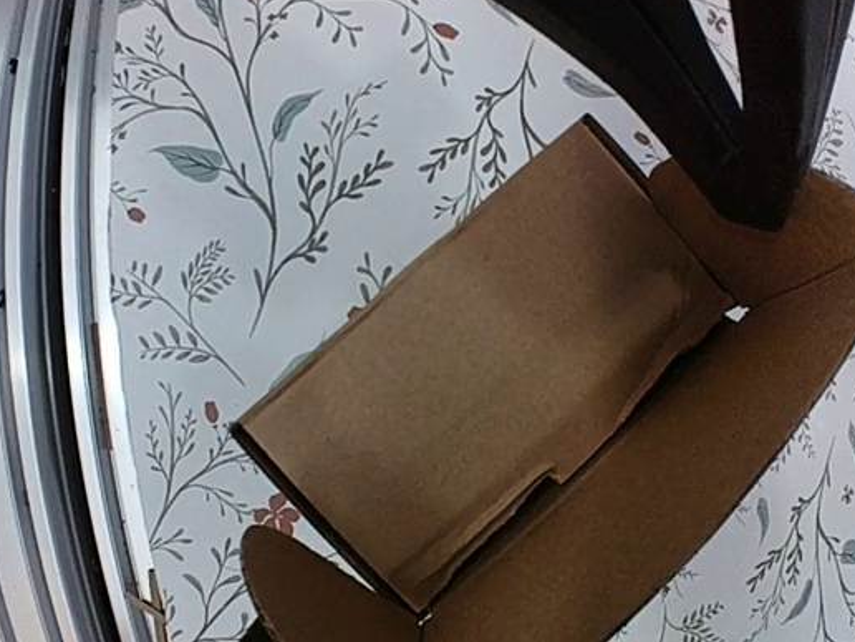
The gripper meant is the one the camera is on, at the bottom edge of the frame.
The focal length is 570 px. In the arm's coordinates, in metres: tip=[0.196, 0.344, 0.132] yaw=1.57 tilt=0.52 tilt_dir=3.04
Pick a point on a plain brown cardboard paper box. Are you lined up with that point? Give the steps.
Plain brown cardboard paper box: at (476, 440)
Where the gripper would land: (404, 573)
Error right in the image: about 0.016 m
Error up in the image: about 0.030 m
Image right, in the arm's axes = (cos(yaw), sin(yaw)) = (cos(1.57), sin(1.57)) = (0.001, 1.000)
Image up, in the arm's axes = (-sin(yaw), cos(yaw)) = (-1.000, 0.001)
Move = error right * image right + error up * image up = 0.016 * (0.001, 1.000) + 0.030 * (-1.000, 0.001) = (-0.030, 0.016) m
New position = tip + move = (0.196, 0.344) + (-0.030, 0.016) = (0.166, 0.360) m
Distance to move = sqrt((-0.030)^2 + 0.016^2) = 0.034 m
Lined up (within 0.02 m)? 0.034 >= 0.02, so no
